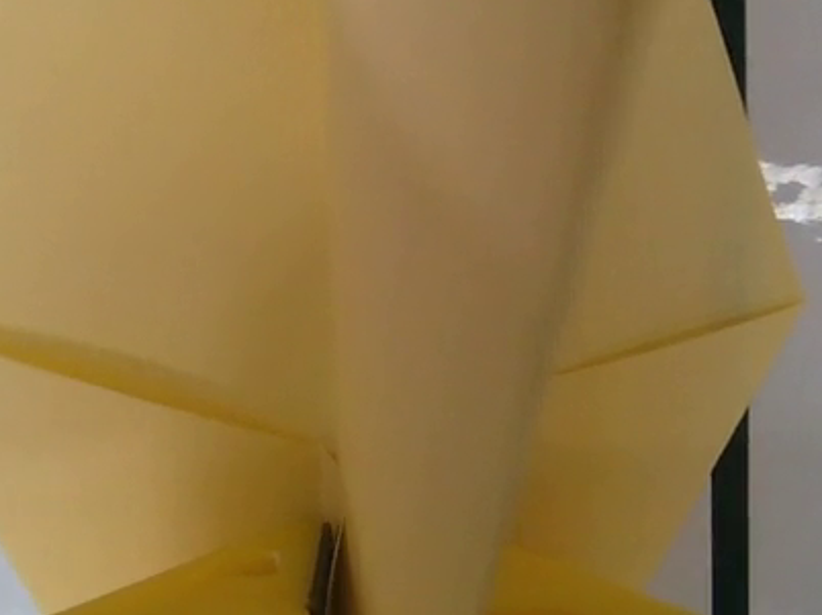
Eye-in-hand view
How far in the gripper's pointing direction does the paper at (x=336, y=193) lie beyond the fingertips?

1.3 cm or so.

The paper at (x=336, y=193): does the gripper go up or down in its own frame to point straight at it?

Move up.

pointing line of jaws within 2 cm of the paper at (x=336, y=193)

No

